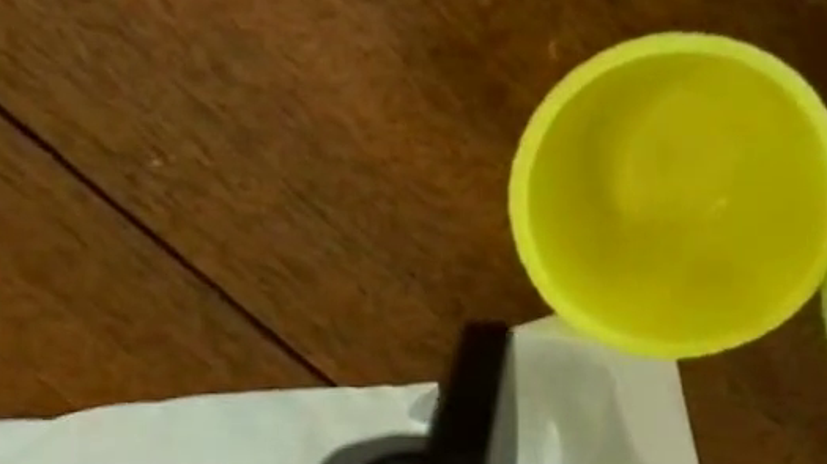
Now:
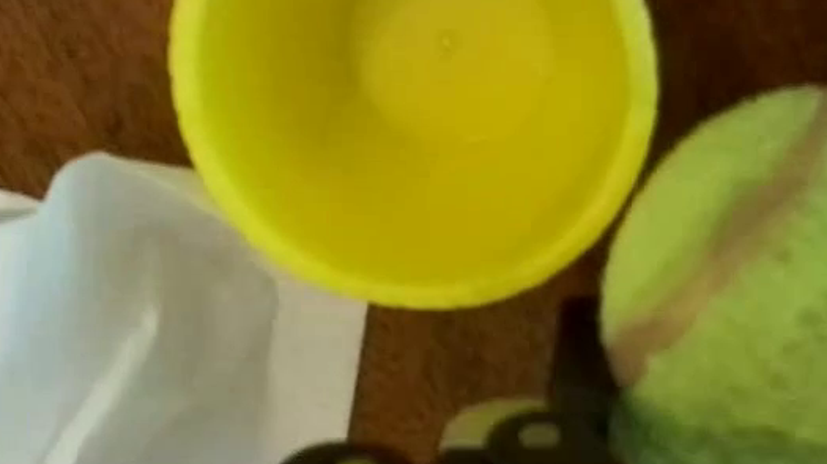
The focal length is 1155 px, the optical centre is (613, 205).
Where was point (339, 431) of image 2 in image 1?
[691, 458]
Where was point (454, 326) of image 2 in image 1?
[744, 349]
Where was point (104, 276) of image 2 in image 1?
[521, 411]
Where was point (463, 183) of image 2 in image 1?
[717, 247]
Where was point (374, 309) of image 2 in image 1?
[684, 363]
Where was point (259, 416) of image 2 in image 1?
out of view
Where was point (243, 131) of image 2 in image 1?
[576, 279]
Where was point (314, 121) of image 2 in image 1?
[605, 251]
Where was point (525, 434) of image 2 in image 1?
on the gripper
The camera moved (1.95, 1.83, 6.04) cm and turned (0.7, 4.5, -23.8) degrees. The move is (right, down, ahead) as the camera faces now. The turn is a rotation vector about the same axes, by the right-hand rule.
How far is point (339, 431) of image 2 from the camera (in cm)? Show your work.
Same point in image 1: (691, 458)
Lens distortion: small
Corrected for the turn = (691, 458) rotated by (-0.7, -4.5, 23.8) degrees = (491, 464)
Shift in x = 491 - 339 = 152 px
Pixels from centre = 491 - 613 = -122 px
Depth = (focal length * move right - pixels from centre * move ahead) / shift = (1155 * 1.95 - (-122) * 6.04) / 152 = (2252.25 - (-736.88)) / 152 = 2989.13 / 152 = 19.7 cm
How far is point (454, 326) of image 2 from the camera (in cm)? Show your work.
Same point in image 1: (744, 349)
Lens distortion: small
Corrected for the turn = (744, 349) rotated by (-0.7, -4.5, 23.8) degrees = (584, 384)
Shift in x = 584 - 454 = 130 px
Pixels from centre = 584 - 613 = -29 px
Depth = (focal length * move right - pixels from centre * move ahead) / shift = (1155 * 1.95 - (-29) * 6.04) / 130 = (2252.25 - (-175.16)) / 130 = 2427.41 / 130 = 18.7 cm
